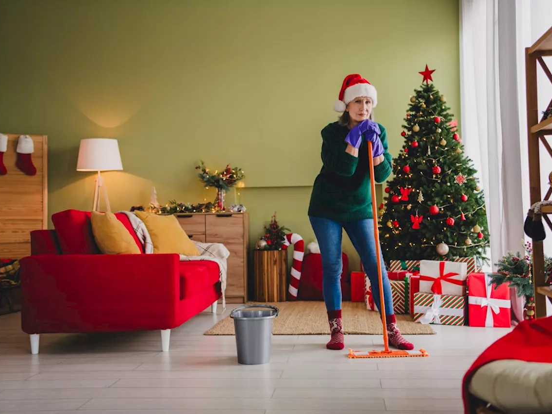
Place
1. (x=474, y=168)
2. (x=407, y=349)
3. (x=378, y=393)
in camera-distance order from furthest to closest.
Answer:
(x=474, y=168) > (x=407, y=349) > (x=378, y=393)

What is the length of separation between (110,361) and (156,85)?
365 centimetres

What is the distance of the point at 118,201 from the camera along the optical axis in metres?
5.83

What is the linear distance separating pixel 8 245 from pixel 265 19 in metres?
3.43

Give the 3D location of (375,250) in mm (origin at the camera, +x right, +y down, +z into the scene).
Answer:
(539, 235, 2967)

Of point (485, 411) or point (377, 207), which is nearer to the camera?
point (485, 411)

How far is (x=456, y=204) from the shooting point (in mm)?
4204

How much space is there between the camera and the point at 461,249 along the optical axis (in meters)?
4.23

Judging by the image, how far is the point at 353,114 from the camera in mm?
2960

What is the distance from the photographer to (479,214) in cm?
425

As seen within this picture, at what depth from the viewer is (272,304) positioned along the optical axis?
16.7 ft

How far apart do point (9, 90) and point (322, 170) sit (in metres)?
4.44

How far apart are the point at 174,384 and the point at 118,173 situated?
3811 millimetres

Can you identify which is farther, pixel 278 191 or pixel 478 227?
pixel 278 191

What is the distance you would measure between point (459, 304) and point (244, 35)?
11.7ft

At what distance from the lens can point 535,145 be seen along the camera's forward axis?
98.3 inches

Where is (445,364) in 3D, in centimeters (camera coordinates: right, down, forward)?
(83, 77, 264)

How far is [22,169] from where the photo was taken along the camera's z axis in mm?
5476

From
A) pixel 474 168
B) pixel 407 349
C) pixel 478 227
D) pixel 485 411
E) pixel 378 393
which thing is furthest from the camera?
pixel 474 168

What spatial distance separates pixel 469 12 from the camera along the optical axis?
5.16 m

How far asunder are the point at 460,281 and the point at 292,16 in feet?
11.0

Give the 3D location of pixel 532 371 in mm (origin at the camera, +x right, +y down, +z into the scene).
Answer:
(599, 383, 1264)

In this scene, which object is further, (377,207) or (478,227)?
(377,207)
